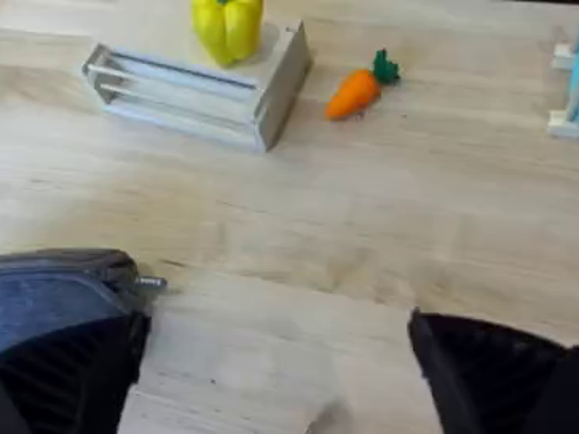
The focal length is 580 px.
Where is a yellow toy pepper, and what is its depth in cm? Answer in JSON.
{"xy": [228, 23], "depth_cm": 46.5}
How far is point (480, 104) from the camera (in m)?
0.526
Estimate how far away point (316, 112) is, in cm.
55.2
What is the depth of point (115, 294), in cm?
46.3
